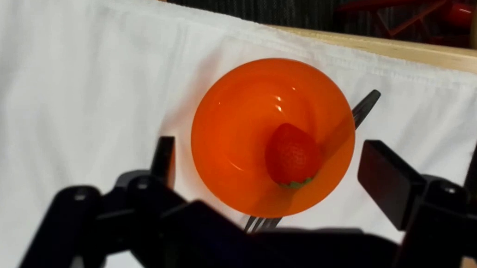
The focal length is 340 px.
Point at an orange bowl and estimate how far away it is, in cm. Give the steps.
Position in the image: (231, 120)
Edge pixels: (220, 200), (325, 74)
Span in pixels = sqrt((325 - 220)**2 + (200 - 74)**2) = 164 px
Physical span ~ 12.3 cm
Distance from the camera = focal length * physical span / span in pixels = 340 * 12.3 / 164 = 25.5 cm
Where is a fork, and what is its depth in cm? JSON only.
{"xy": [368, 105], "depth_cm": 28.8}
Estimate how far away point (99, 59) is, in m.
0.281
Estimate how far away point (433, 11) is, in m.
1.230
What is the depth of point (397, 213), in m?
0.130
